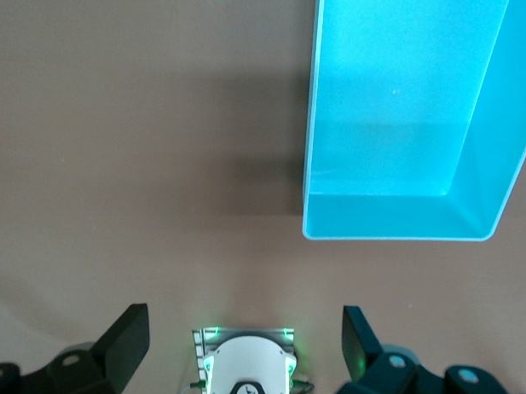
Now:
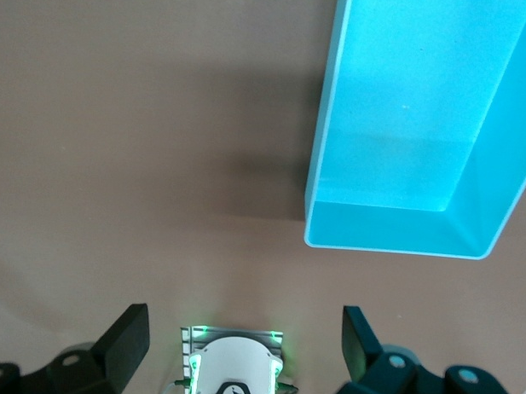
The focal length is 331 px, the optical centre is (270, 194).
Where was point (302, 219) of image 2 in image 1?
[301, 214]
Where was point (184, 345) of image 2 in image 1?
[197, 348]
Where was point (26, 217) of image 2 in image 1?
[33, 231]
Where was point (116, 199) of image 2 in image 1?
[117, 207]
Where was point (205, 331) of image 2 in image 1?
[216, 332]
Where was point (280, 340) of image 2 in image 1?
[292, 337]
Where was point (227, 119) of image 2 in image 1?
[218, 120]
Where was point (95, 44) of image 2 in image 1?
[84, 57]
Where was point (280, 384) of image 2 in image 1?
[294, 381]
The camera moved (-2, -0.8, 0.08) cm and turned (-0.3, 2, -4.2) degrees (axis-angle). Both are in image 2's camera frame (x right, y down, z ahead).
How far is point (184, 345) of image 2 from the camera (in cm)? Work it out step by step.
In image 1: (197, 348)
Lens distortion: small
Corrected for the turn = (197, 348) rotated by (0.3, -2, 4.2) degrees = (174, 341)
Parallax in x = 174 - 184 = -10 px
Pixels from centre = 174 - 270 = -96 px
Depth = (focal length × move right - pixels from centre × move ahead) / parallax = (331 × (-2) - (-96) × 0.08) / (-10) = (-662 - (-7.68)) / (-10) = -654.32 / (-10) = 65.4 cm
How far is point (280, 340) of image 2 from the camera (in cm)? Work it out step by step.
In image 1: (292, 337)
Lens distortion: small
Corrected for the turn = (292, 337) rotated by (0.3, -2, 4.2) degrees = (270, 336)
Parallax in x = 270 - 280 = -10 px
Pixels from centre = 270 - 270 = 0 px
Depth = (focal length × move right - pixels from centre × move ahead) / parallax = (331 × (-2) - 0 × 0.08) / (-10) = (-662 - 0) / (-10) = -662 / (-10) = 66.2 cm
